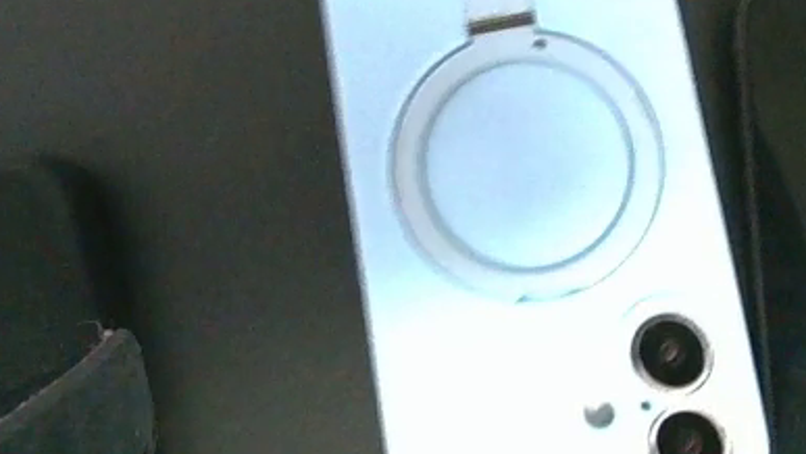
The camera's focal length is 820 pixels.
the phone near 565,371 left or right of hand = right
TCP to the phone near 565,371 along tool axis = 0.055 m
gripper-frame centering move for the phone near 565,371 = right 0.011 m, then down 0.049 m
